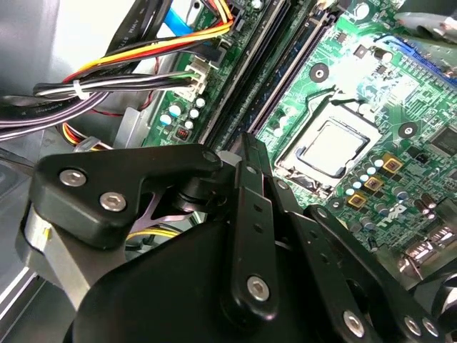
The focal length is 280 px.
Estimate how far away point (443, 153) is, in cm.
19.7
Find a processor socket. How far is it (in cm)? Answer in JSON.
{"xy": [335, 138], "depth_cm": 19.4}
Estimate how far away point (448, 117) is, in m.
0.185
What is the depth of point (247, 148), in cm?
14.6
